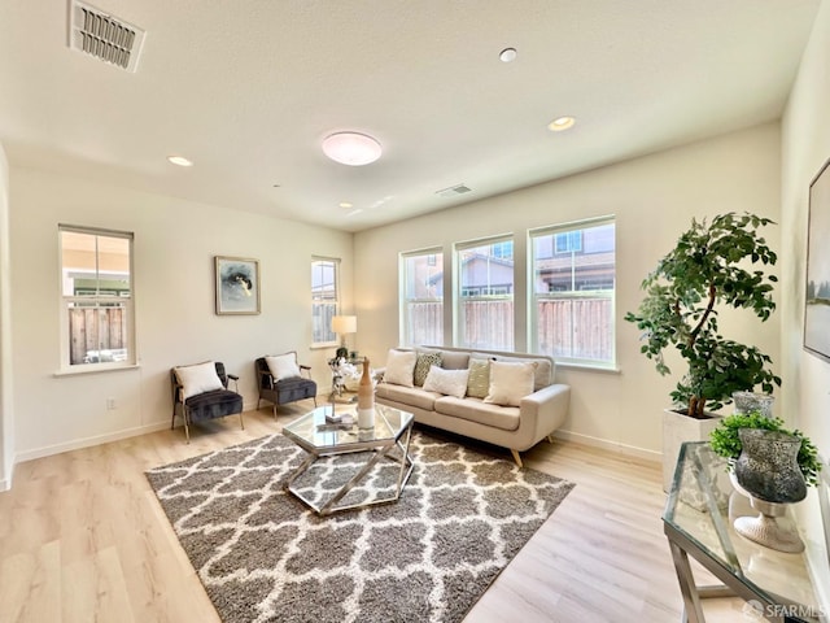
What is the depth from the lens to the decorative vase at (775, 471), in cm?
113.5
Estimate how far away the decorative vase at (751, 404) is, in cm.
177.2
